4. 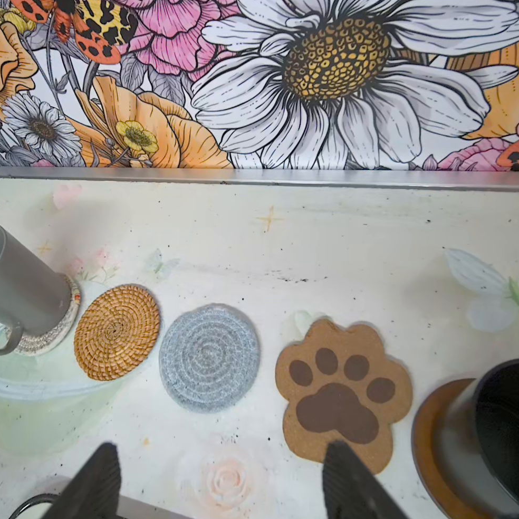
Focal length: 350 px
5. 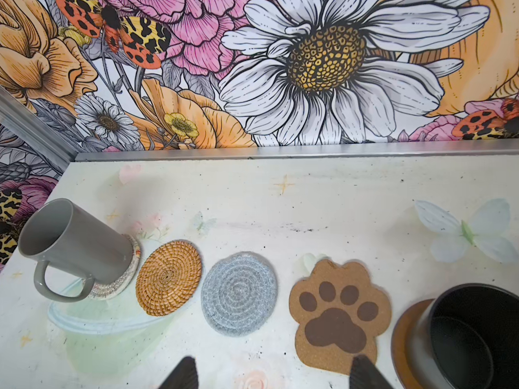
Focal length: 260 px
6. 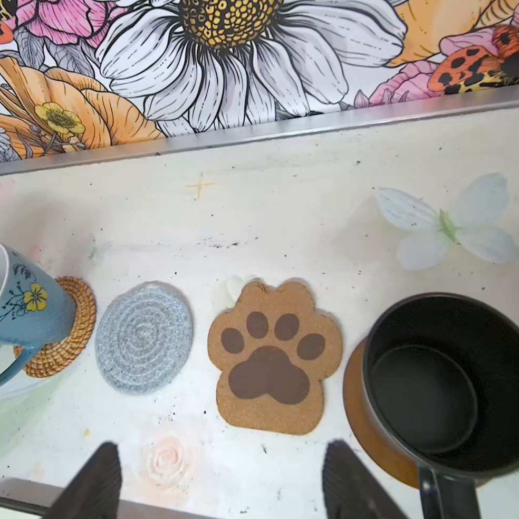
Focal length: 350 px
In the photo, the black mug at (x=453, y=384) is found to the right of the gripper.
